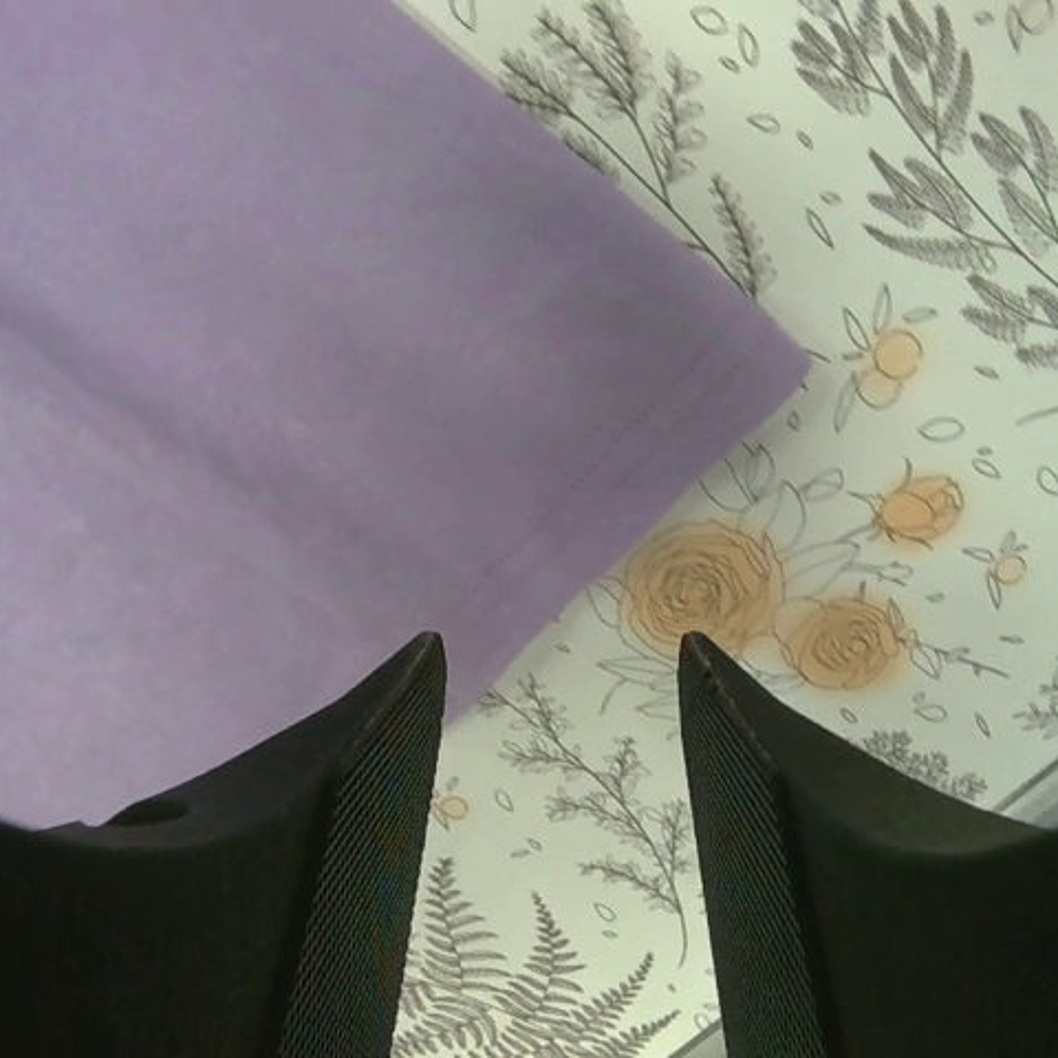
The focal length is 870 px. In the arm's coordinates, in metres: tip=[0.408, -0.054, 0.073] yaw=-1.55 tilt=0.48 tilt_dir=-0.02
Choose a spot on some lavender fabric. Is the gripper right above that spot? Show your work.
Lavender fabric: at (274, 364)
Spot straight below the gripper: (556, 519)
Gap right in the picture ≈ -0.062 m
Gap up in the picture ≈ 0.037 m
Picture right, in the arm's axes = (cos(yaw), sin(yaw)) = (cos(-1.55), sin(-1.55)) = (0.021, -1.000)
Picture up, in the arm's axes = (-sin(yaw), cos(yaw)) = (1.000, 0.021)
Move = gap right × picture right + gap up × picture up = -0.062 × (0.021, -1.000) + 0.037 × (1.000, 0.021) = (0.036, 0.063) m
Target = tip + move = (0.408, -0.054) + (0.036, 0.063) = (0.444, 0.009) m
Distance to move = √(0.036² + 0.063²) = 0.073 m
Lined up (within 0.02 m)? 0.073 ≥ 0.02, so no
